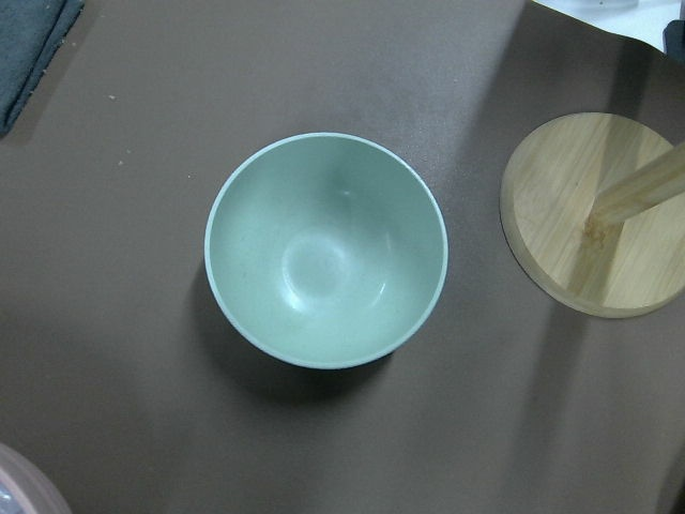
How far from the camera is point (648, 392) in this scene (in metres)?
0.33

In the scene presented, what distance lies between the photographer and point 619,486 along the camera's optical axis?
30.9 centimetres

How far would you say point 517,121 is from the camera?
367 mm

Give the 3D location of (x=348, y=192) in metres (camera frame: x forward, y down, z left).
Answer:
(0.317, -0.041, -0.003)

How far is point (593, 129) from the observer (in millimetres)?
358

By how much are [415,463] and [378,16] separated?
12.56 inches

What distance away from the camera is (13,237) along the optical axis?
0.31 metres

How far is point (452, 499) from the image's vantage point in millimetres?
299

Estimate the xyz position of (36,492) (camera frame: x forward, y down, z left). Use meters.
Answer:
(0.205, 0.099, 0.128)

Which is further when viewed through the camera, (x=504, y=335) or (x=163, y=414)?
(x=504, y=335)

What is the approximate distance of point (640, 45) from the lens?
0.39 metres

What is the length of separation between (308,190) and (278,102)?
8.2 centimetres

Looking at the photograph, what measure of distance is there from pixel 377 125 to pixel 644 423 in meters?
0.27

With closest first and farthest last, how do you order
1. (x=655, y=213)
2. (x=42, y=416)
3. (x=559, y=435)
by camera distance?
(x=42, y=416) < (x=559, y=435) < (x=655, y=213)

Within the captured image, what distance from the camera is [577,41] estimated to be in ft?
1.28

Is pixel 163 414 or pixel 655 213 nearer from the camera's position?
pixel 163 414

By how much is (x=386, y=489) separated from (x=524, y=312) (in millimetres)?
144

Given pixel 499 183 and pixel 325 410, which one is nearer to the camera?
pixel 325 410

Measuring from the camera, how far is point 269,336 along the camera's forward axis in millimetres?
274

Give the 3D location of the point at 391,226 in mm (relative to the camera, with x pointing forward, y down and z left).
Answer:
(311, -18, -30)

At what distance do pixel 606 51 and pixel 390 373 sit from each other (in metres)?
0.30

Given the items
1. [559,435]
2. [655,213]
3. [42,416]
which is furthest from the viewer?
[655,213]

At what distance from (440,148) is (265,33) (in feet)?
0.51
